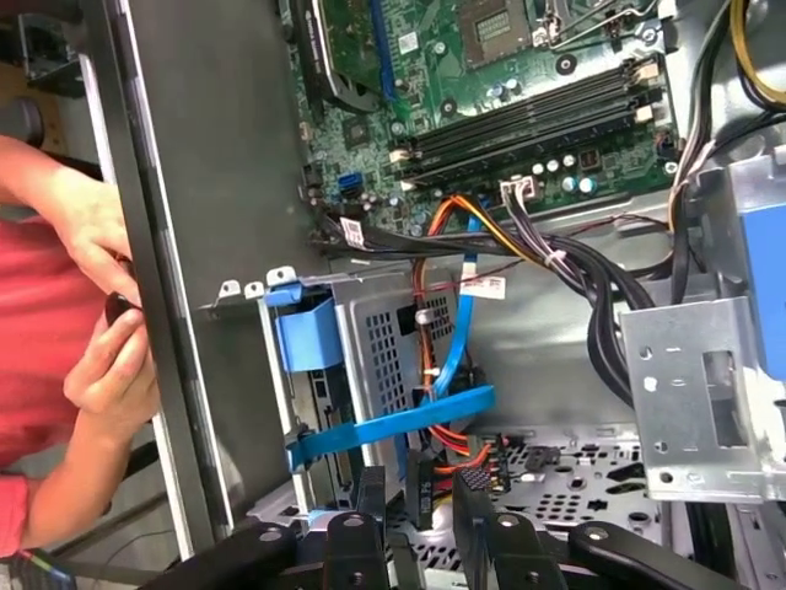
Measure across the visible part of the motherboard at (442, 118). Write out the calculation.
True size ≈ 25.5 cm
Edges: (300, 118), (672, 118)
Size in pixels = 672 - 300 = 372 px
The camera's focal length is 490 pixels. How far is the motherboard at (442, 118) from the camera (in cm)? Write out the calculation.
Depth = focal length * true size / size in pixels = 490 * 25.5 / 372 = 33.6 cm
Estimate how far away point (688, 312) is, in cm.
14.3
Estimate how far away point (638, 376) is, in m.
0.15
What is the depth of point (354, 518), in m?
0.12
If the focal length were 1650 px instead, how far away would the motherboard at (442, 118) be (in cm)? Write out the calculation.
Depth = focal length * true size / size in pixels = 1650 * 25.5 / 372 = 113.1 cm
